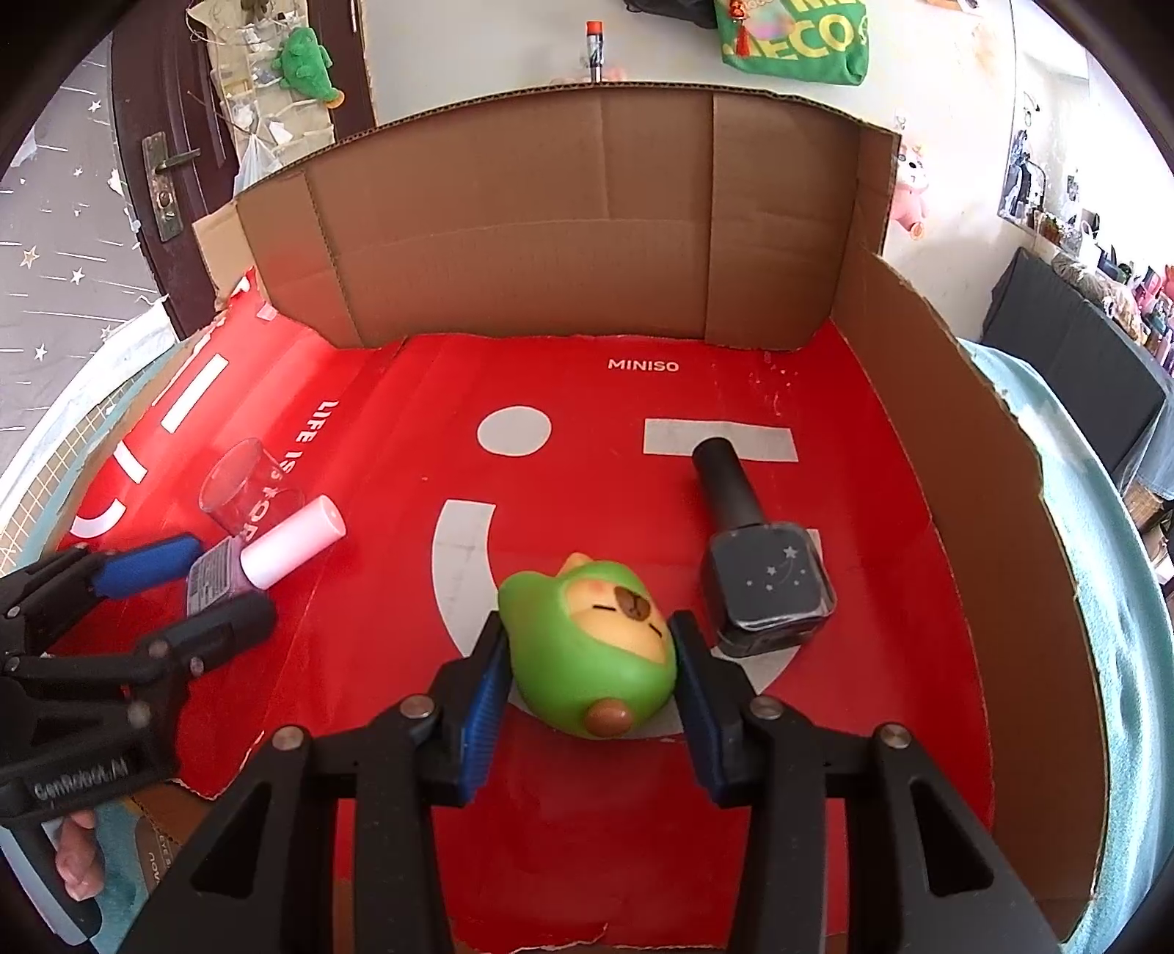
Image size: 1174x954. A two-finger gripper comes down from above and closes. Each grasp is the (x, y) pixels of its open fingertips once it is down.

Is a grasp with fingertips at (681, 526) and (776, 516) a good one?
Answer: Yes

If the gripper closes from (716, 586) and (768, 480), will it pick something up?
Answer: No

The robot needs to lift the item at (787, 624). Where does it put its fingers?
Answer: [[628, 605], [850, 557]]

